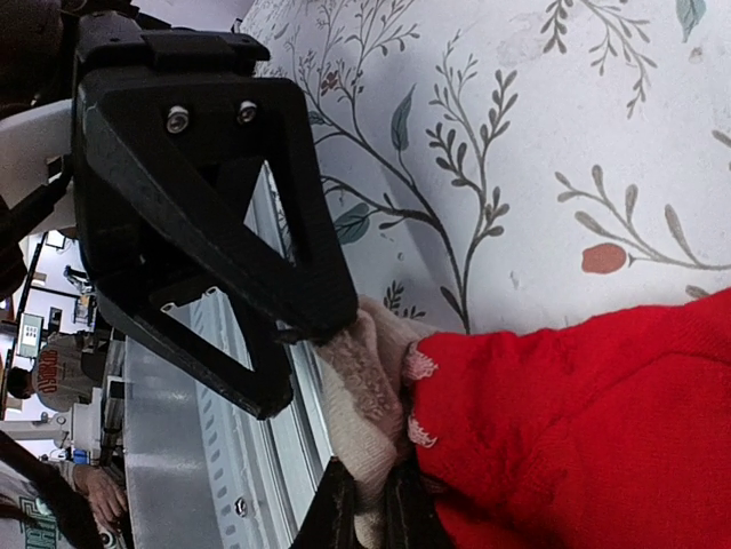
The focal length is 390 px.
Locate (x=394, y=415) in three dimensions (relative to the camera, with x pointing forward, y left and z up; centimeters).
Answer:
(8.2, -0.6, -3.2)

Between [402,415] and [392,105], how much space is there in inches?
4.46

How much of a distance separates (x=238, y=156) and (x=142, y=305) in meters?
0.059

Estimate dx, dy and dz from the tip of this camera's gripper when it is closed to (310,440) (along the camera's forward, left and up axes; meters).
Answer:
(0.045, 0.023, -0.012)

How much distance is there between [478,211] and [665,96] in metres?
0.059

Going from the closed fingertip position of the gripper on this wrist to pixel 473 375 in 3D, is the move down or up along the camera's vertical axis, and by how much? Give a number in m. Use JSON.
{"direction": "up", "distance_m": 0.030}

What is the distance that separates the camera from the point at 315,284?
0.085m

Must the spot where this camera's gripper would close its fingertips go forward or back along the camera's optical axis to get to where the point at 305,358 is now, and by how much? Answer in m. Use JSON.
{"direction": "forward", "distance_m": 0.058}

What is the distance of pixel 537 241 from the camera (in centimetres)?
8.8

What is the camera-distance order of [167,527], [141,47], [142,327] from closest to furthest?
[141,47] → [142,327] → [167,527]

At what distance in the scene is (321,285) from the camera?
8.6 cm

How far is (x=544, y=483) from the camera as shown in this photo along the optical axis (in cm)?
6.3

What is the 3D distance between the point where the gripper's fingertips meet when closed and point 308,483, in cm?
5.5

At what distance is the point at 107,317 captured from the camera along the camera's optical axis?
117mm

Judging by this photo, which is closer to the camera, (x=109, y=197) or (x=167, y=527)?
(x=109, y=197)

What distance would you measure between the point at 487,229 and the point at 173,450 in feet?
0.971

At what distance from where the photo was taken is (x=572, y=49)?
86 millimetres

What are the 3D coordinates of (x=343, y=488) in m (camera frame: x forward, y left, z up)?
(0.072, 0.005, -0.045)

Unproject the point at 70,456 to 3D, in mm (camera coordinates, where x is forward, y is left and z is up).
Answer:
(617, 654, -407)

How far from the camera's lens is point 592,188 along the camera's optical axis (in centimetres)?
7.9

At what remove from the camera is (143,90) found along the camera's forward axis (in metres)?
0.073

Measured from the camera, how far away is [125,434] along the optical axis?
482 mm

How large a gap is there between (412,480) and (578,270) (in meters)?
0.059

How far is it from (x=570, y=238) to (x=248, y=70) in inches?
4.21

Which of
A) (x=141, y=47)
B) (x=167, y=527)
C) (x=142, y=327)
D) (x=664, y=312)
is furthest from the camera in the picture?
(x=167, y=527)

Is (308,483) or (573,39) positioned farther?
(308,483)
